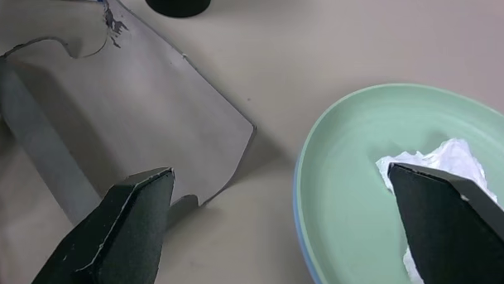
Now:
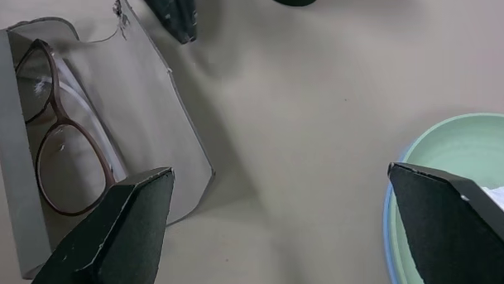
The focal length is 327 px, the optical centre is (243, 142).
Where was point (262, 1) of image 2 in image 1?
[155, 17]
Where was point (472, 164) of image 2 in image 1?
[382, 135]
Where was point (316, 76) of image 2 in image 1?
[221, 81]
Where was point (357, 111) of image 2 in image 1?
[268, 107]
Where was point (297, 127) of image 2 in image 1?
[209, 136]
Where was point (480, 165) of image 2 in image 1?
[390, 134]
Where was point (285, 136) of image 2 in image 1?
[197, 147]
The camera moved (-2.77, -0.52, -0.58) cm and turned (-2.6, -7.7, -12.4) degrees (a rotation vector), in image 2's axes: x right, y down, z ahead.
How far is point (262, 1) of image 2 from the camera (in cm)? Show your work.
Match in image 1: (155, 17)
Lens distortion: small
Without the rotation = (155, 17) rotated by (2.6, 7.7, 12.4) degrees = (229, -9)
Disparity in x = 229 − 262 = -33 px
Pixels from centre = 229 − 243 = -14 px
Depth = (focal length × move right − pixels from centre × move ahead) ÷ disparity = (327 × (-2.77) − (-14) × (-0.58)) ÷ (-33) = (-905.79 − 8.12) ÷ (-33) = -913.91 ÷ (-33) = 27.7 cm
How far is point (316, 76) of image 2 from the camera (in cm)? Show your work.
Match in image 1: (221, 81)
Lens distortion: small
Without the rotation = (221, 81) rotated by (2.6, 7.7, 12.4) degrees = (280, 67)
Disparity in x = 280 − 316 = -36 px
Pixels from centre = 280 − 243 = 37 px
Depth = (focal length × move right − pixels from centre × move ahead) ÷ disparity = (327 × (-2.77) − 37 × (-0.58)) ÷ (-36) = (-905.79 − (-21.46)) ÷ (-36) = -884.33 ÷ (-36) = 24.6 cm
